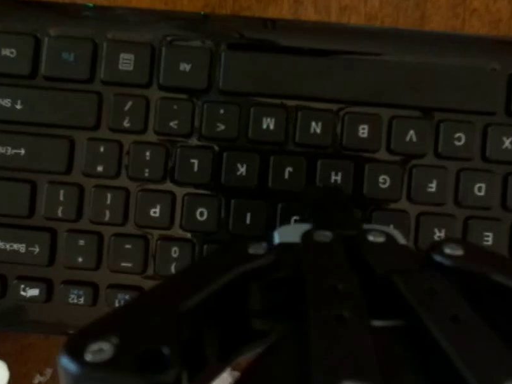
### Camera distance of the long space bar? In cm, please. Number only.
18.6

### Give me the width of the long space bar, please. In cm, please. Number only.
1.8

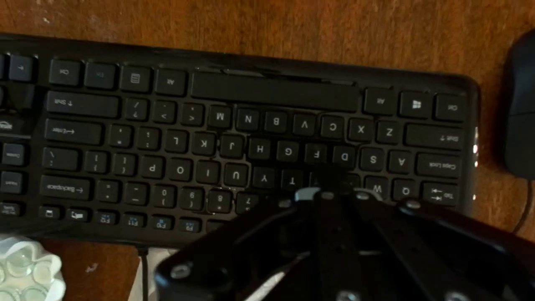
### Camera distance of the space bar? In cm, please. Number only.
20.5

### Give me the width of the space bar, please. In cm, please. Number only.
1.7

